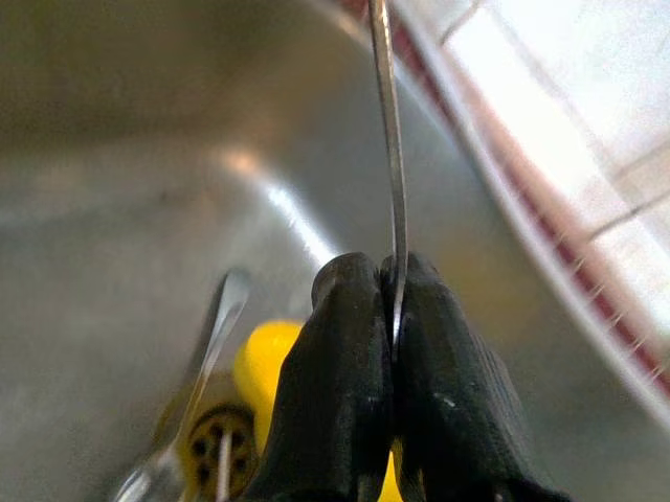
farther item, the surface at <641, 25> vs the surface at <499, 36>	the surface at <499, 36>
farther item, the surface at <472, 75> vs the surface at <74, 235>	the surface at <472, 75>
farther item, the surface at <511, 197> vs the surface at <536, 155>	the surface at <536, 155>
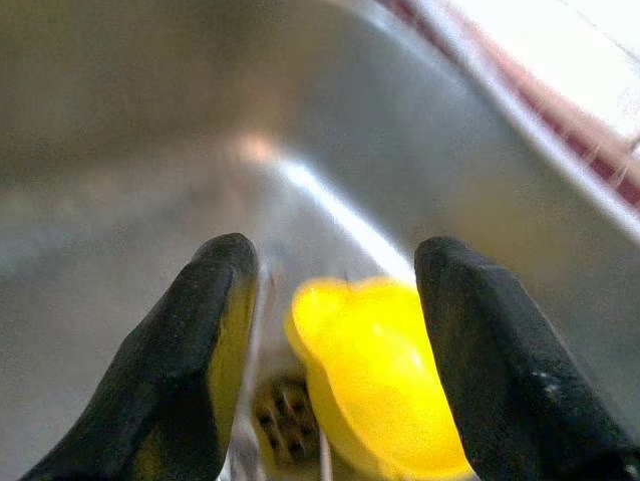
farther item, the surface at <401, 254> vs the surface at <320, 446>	the surface at <401, 254>
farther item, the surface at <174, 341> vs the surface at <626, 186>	the surface at <626, 186>
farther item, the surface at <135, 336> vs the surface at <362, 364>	the surface at <362, 364>
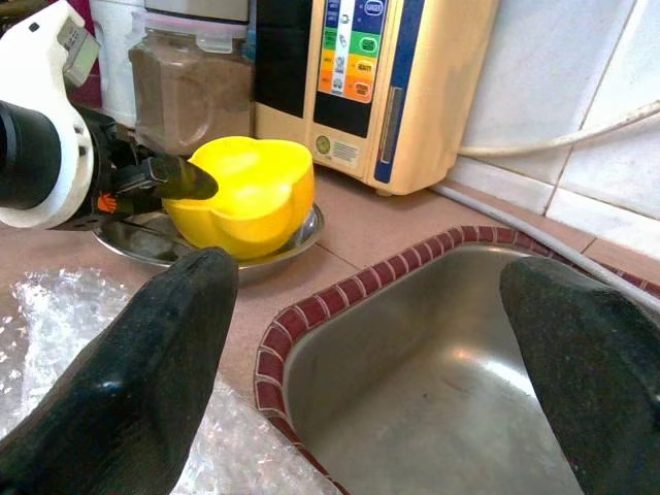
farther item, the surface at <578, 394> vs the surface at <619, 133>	the surface at <619, 133>
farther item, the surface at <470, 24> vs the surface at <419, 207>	the surface at <419, 207>
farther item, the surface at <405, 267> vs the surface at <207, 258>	the surface at <405, 267>
